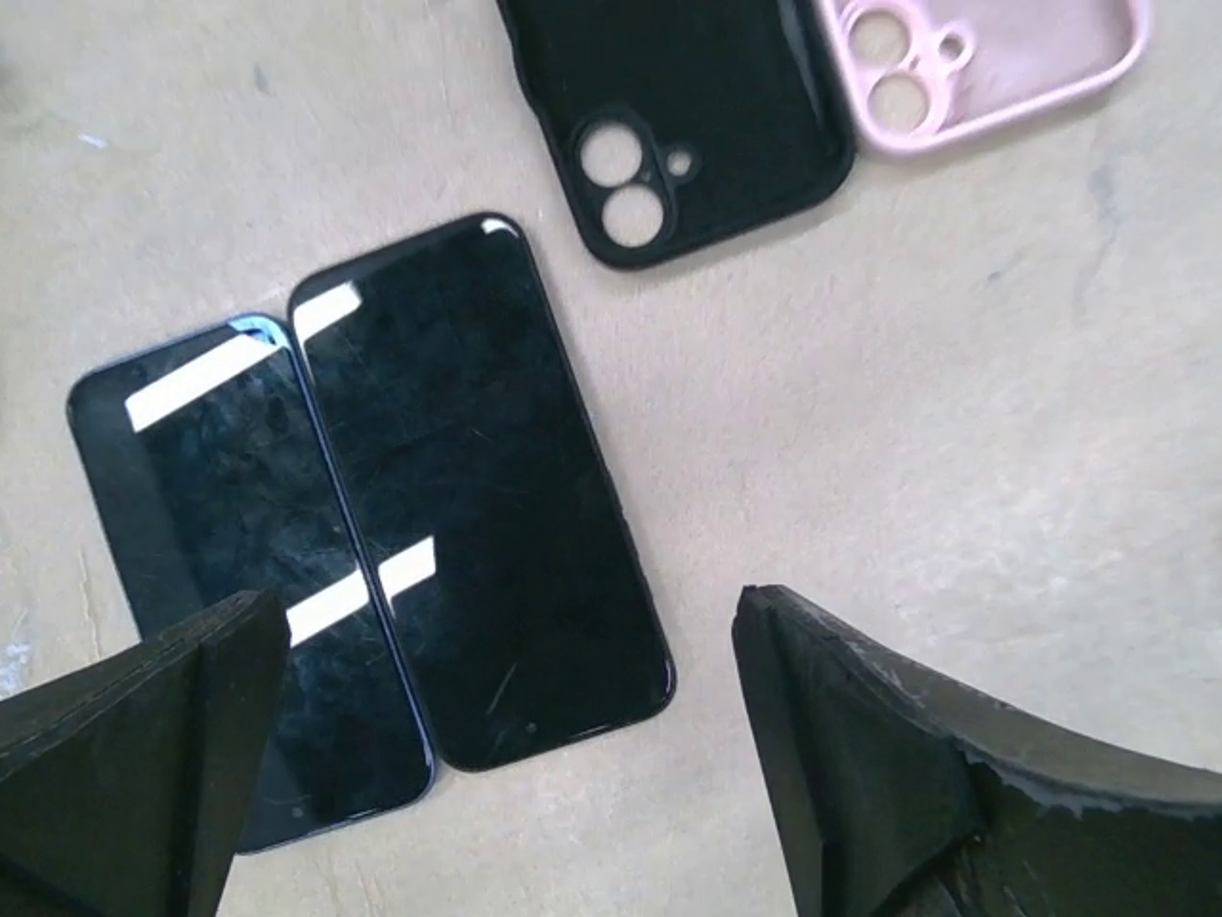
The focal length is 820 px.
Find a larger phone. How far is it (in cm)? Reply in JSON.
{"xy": [480, 480], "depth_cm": 22.7}
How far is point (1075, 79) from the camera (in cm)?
21.6
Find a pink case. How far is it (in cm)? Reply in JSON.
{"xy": [986, 58], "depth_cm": 21.8}
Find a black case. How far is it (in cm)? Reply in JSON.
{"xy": [699, 115], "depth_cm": 22.1}
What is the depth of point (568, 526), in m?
0.226
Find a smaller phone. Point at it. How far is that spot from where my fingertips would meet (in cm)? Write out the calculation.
Where the fingertips would meet: pixel (513, 605), depth ≈ 14.8 cm
Smaller phone: pixel (235, 554), depth ≈ 23.2 cm
Forward = object depth − fingertip depth = 23.2 − 14.8 = 8.4 cm
Right of the fingertips ≈ -8.3 cm
Down from the fingertips ≈ 0.0 cm
Total distance = √(forward² + right² + down²) = √(8.4² + (-8.3)² + 0.0²) = 11.8 cm
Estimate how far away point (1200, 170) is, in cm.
21.5
